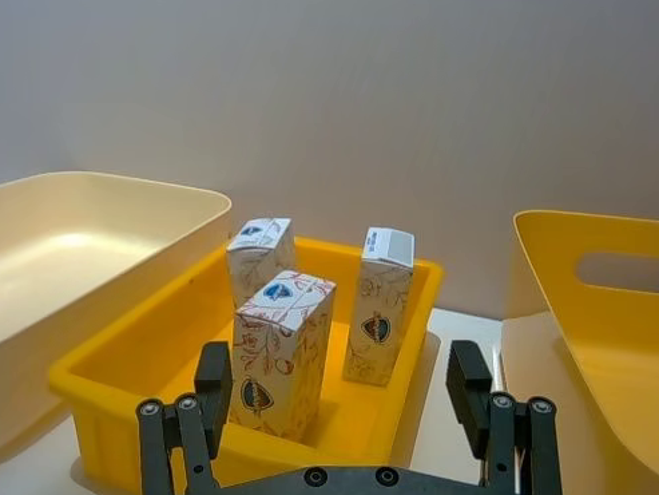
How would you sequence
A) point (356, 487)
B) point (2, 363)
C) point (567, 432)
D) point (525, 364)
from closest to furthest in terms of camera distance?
point (356, 487) → point (567, 432) → point (2, 363) → point (525, 364)

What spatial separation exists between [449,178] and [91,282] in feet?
1.169

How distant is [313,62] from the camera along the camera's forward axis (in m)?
0.466

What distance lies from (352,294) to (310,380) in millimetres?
145

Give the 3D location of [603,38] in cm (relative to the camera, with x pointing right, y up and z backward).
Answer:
(20.1, 15.4, -39.2)

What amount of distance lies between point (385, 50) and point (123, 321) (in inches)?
11.85

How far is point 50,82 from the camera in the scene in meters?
0.569

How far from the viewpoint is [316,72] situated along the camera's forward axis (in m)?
0.469

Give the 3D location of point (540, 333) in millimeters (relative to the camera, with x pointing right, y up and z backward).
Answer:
(114, -47, -287)

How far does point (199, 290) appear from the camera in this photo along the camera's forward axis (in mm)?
392

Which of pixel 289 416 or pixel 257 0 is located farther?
pixel 257 0

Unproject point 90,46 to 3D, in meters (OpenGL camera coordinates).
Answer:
(-0.249, 0.210, -0.536)

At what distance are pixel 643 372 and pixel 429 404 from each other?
0.188 m

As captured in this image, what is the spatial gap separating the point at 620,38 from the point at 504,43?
80 mm

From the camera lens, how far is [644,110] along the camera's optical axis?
1.313ft

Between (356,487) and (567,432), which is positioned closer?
(356,487)

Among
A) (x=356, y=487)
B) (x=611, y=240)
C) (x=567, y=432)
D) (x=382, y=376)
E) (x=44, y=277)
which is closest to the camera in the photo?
(x=356, y=487)

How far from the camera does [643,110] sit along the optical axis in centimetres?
40.0

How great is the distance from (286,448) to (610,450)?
125mm

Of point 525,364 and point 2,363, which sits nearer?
point 2,363

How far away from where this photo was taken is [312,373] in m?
0.308

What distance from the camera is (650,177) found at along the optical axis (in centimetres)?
41.5

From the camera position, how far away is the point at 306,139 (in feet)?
1.623
